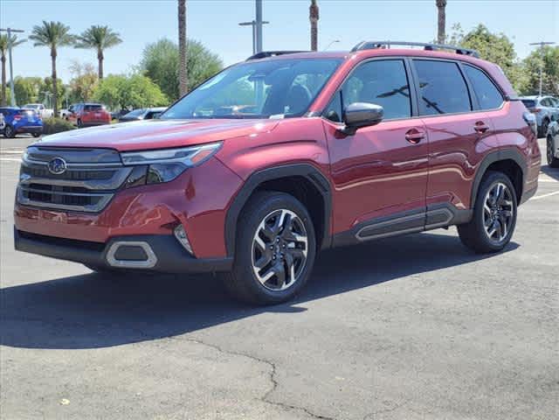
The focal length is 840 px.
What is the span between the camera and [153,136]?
5340 millimetres

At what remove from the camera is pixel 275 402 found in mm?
3963

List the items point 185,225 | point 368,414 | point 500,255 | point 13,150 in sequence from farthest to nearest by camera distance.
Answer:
point 13,150, point 500,255, point 185,225, point 368,414

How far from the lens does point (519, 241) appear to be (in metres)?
8.34

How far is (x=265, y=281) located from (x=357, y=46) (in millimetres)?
2150

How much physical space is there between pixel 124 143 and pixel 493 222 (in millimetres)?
3809

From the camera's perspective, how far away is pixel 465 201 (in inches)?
283

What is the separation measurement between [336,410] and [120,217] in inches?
79.4

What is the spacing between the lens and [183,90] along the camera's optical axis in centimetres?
4141

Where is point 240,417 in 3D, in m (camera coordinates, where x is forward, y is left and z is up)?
(3.78, 0.18, -0.94)

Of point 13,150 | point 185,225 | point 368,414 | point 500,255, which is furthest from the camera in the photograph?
point 13,150

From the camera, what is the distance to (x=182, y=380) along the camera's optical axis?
4312mm

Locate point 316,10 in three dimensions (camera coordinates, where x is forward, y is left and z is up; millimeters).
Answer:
(45406, -2018, 10851)

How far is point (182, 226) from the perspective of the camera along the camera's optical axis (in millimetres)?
5172

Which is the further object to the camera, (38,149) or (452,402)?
(38,149)

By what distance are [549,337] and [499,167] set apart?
10.1ft

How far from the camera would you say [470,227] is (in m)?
7.43

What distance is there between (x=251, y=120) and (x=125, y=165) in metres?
1.08

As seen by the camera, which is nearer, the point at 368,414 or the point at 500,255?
the point at 368,414

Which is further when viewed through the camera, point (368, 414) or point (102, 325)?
point (102, 325)

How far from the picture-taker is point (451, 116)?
23.2 ft

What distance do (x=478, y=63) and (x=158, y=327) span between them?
4.16m

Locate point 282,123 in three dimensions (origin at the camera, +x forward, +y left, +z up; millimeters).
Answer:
(5734, -21, 591)
